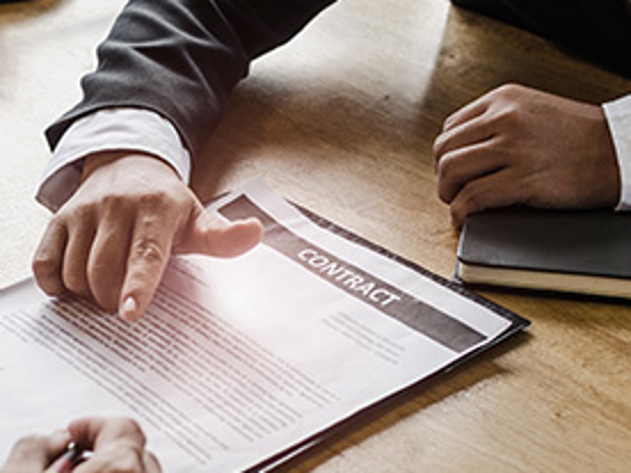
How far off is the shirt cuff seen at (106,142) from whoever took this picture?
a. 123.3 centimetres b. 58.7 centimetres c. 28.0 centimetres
a
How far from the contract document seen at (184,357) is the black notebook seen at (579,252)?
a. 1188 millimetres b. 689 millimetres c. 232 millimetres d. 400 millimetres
c
